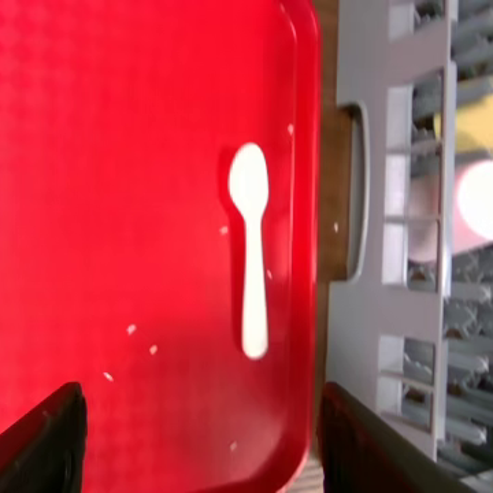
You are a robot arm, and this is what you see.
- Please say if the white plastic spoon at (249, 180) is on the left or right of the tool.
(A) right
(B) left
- A
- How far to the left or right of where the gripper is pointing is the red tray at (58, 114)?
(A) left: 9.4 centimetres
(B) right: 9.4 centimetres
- A
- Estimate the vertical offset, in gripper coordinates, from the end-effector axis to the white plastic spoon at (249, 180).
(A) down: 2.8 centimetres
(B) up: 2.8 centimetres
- A
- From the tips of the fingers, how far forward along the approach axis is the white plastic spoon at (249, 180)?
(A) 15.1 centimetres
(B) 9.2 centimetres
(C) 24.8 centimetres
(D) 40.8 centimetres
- C
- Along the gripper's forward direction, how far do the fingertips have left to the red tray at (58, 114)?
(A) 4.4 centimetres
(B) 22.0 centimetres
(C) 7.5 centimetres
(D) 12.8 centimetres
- B
